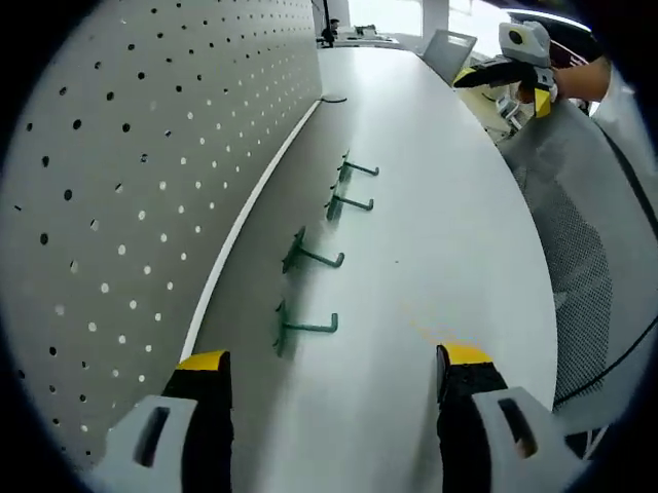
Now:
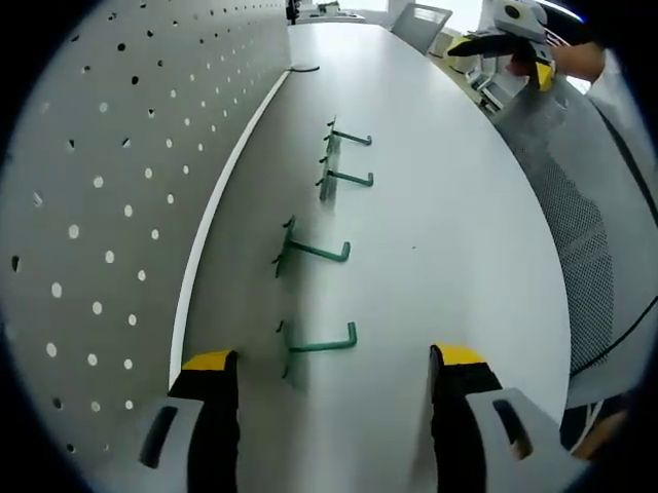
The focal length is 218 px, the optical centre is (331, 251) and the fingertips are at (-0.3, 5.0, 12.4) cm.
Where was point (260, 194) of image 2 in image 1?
[280, 210]
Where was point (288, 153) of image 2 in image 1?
[307, 179]
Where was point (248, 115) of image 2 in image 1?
[277, 144]
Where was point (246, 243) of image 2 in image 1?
[264, 246]
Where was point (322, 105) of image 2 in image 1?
[343, 137]
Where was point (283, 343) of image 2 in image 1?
[279, 320]
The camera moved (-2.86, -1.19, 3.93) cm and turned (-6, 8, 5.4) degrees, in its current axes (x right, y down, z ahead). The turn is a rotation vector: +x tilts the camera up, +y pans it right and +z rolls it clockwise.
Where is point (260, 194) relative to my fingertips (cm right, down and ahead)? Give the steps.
In image 1: (280, 210)
Lens distortion: too large to triangulate
Depth ≈ 16.9 cm
Right of the camera ≈ -5.9 cm
Down from the camera ≈ -4.7 cm
From the fingertips = (right, down, depth) − fingertips = (-5.9, -4.7, 16.9) − (-0.3, 5.0, 12.4) = (-5.6, -9.7, 4.5) cm
Between the fingers? no
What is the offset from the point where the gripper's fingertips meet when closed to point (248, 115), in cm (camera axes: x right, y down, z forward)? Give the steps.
In image 1: (277, 144)
Lens distortion: too large to triangulate
Depth ≈ 19.9 cm
Right of the camera ≈ -9.5 cm
Down from the camera ≈ -15.4 cm
From the fingertips = (right, down, depth) − fingertips = (-9.5, -15.4, 19.9) − (-0.3, 5.0, 12.4) = (-9.2, -20.4, 7.5) cm
Between the fingers? no
